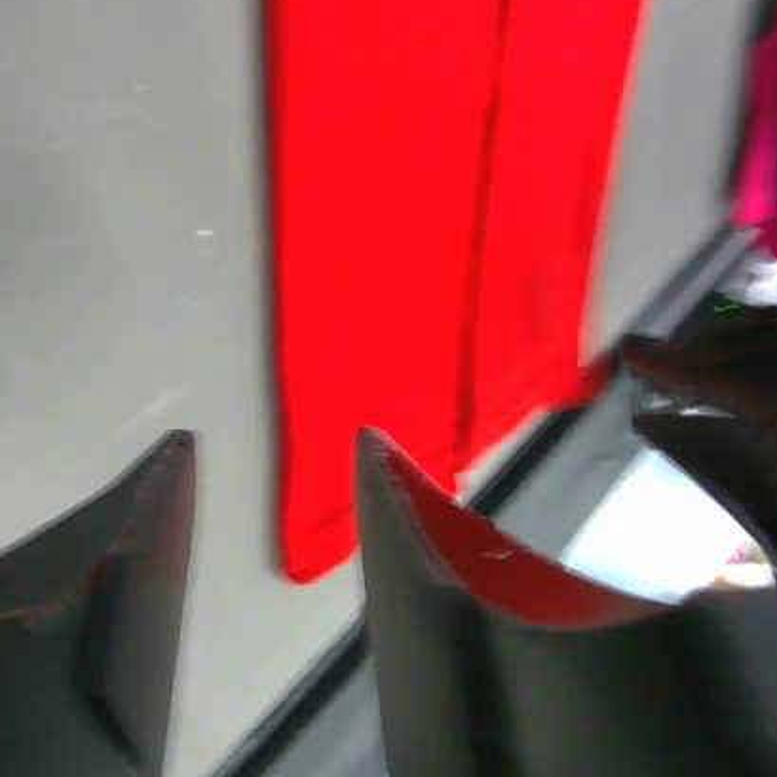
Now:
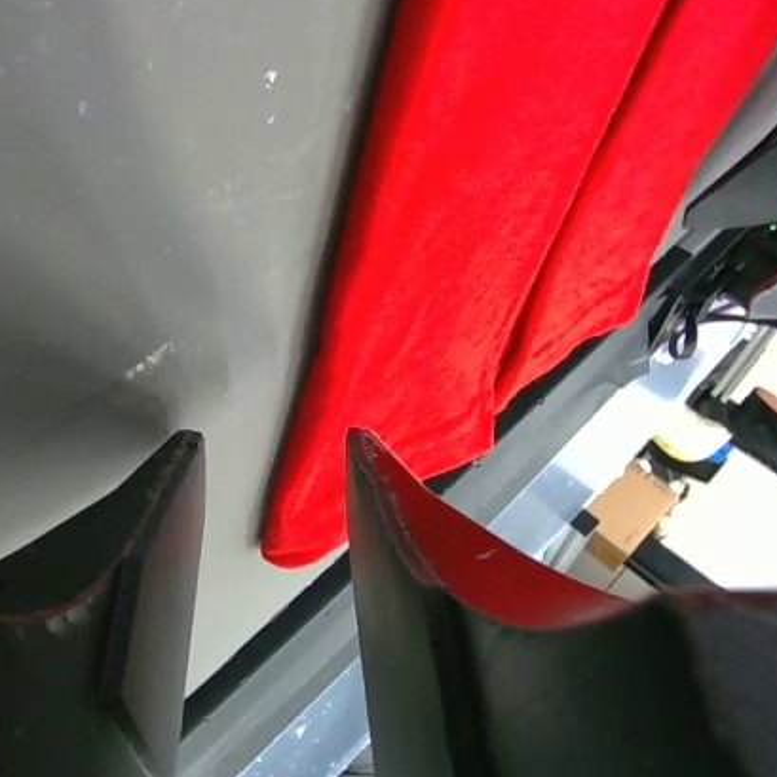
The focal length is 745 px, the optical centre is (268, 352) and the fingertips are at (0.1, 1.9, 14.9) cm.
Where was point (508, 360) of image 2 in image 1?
[462, 422]
